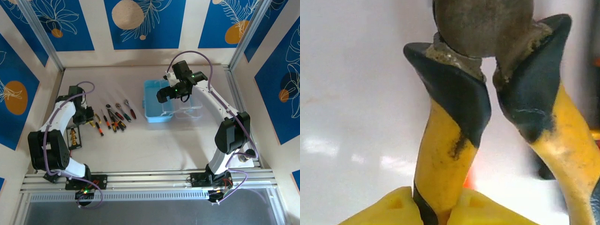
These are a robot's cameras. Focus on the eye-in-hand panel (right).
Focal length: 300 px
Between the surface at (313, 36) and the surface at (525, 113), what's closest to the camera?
The surface at (525, 113) is nearer the lens.
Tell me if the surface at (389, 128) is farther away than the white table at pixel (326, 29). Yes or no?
yes
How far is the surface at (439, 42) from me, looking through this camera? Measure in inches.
2.5 in from the camera.
